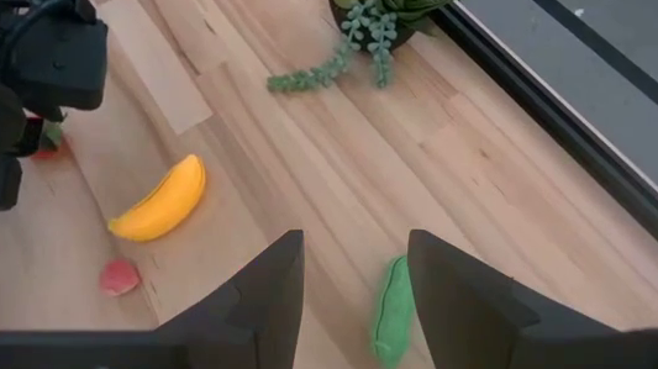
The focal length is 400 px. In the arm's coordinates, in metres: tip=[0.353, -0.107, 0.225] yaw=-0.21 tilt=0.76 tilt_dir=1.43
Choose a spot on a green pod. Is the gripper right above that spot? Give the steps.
Green pod: pixel (391, 312)
Where the gripper would land: (356, 308)
Offset right in the picture ≈ 0.027 m
Offset up in the picture ≈ -0.006 m
Picture right, in the arm's axes = (cos(yaw), sin(yaw)) = (cos(-0.21), sin(-0.21)) = (0.978, -0.208)
Picture up, in the arm's axes = (-sin(yaw), cos(yaw)) = (0.208, 0.978)
Move = offset right × picture right + offset up × picture up = 0.027 × (0.978, -0.208) + (-0.006) × (0.208, 0.978) = (0.025, -0.011) m
Goal = tip + move = (0.353, -0.107) + (0.025, -0.011) = (0.378, -0.118) m
Length of the move = √(0.025² + (-0.011)²) = 0.027 m
Lined up (within 0.02 m)? 0.027 ≥ 0.02, so no
